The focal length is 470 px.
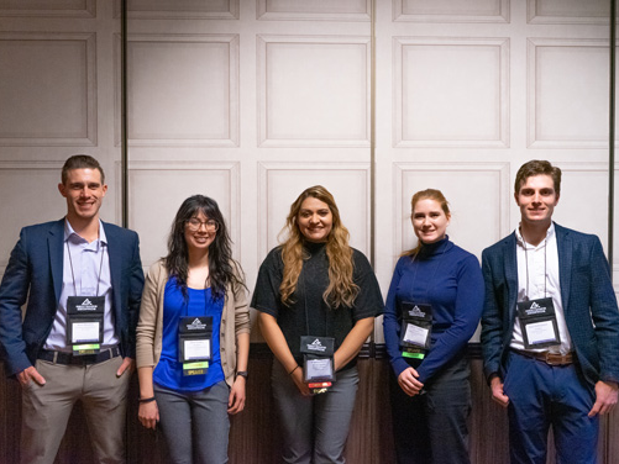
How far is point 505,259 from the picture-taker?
89.8 inches

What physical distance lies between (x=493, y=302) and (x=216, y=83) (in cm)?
198

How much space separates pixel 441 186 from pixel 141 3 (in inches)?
81.7

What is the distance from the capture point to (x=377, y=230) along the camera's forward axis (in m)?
2.81

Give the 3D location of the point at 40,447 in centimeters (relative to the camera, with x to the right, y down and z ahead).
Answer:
(-126, 101, 226)

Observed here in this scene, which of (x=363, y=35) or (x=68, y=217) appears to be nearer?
(x=68, y=217)

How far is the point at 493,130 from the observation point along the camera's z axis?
2830 mm

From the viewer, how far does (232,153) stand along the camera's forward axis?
2831mm

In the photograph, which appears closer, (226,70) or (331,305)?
(331,305)

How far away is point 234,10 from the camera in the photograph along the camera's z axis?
9.30ft

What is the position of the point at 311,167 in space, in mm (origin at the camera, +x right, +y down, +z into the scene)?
(16, -385, 2823)

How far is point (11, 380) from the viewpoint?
2.76 meters

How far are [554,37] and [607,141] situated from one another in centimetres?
71

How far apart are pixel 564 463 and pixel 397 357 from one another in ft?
2.90

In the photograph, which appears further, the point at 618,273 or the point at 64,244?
the point at 618,273

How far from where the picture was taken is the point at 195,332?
2213mm

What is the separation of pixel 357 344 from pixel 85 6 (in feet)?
8.16

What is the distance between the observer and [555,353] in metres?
2.18

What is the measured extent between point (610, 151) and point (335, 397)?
221 cm

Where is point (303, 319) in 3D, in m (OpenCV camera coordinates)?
(-0.03, 0.43, 2.34)

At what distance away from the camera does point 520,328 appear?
7.24ft
